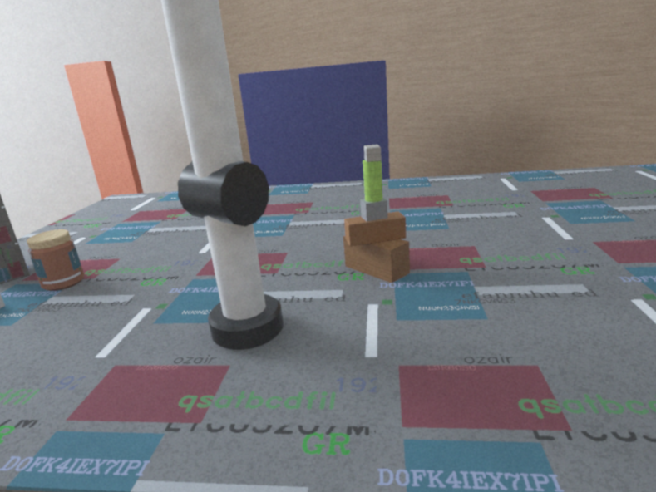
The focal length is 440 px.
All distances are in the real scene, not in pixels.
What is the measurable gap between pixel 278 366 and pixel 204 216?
20.3 cm

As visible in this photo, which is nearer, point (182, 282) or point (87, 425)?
point (87, 425)

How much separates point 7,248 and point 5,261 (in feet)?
0.08

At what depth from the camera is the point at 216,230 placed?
1.726 feet

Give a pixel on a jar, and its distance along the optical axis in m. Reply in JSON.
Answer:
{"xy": [55, 259], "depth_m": 0.768}

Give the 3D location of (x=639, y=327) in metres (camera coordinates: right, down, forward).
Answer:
(0.384, 0.100, 0.539)

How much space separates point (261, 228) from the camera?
3.365ft

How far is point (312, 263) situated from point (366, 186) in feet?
0.63

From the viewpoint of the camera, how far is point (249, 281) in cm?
55.6

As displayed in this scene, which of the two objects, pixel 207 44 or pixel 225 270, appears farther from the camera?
pixel 225 270

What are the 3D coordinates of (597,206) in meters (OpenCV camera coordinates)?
(0.594, -0.087, 0.966)

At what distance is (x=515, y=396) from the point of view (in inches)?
17.58

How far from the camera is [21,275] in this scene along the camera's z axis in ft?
2.82

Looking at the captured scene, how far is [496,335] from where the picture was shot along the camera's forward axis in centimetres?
54.8

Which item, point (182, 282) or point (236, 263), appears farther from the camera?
point (182, 282)

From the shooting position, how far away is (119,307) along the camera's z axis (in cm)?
70.6

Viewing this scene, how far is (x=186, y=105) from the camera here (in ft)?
1.57

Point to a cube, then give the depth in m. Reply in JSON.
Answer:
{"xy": [372, 153], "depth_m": 0.672}

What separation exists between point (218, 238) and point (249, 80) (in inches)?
73.60

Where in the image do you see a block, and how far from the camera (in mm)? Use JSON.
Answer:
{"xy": [375, 229], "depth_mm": 710}
